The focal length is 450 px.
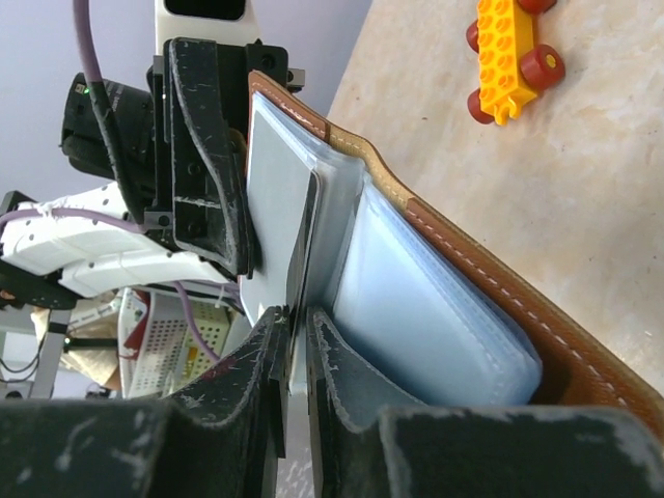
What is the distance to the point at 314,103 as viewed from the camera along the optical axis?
0.706 metres

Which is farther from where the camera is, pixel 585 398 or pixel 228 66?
pixel 228 66

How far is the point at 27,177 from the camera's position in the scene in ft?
2.103

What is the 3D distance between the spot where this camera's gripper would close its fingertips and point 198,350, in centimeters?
80.1

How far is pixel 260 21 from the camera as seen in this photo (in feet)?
2.062

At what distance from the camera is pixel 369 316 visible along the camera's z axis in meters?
0.113

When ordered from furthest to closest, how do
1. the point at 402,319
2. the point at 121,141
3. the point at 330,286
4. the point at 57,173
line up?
the point at 57,173
the point at 121,141
the point at 330,286
the point at 402,319

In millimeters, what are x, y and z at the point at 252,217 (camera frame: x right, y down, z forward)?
(-31, -12, 173)

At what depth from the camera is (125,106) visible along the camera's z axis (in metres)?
0.277

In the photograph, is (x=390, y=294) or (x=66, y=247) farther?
(x=66, y=247)

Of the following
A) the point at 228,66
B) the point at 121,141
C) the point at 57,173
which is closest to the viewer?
the point at 228,66

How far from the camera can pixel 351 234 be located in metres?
0.120

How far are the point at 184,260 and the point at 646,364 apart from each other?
367 mm

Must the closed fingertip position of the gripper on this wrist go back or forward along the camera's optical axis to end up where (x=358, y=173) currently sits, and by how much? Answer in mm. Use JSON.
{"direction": "back", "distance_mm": 34}

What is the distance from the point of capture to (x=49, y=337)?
2.334 ft

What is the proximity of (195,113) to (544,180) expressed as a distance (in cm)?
22.2

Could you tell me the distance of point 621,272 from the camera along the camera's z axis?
240 mm

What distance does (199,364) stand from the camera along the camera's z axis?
2.939 ft

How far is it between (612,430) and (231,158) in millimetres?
178

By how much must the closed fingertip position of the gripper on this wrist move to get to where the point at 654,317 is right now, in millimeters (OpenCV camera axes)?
(167, 12, 74)

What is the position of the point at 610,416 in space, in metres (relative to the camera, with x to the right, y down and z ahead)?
(0.021, 0.012, 0.034)

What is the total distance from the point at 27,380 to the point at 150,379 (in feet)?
0.751

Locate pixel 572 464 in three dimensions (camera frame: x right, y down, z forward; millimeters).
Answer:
(17, 15, 32)

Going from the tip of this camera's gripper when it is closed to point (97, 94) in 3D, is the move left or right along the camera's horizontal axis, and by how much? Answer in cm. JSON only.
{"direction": "left", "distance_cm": 11.1}
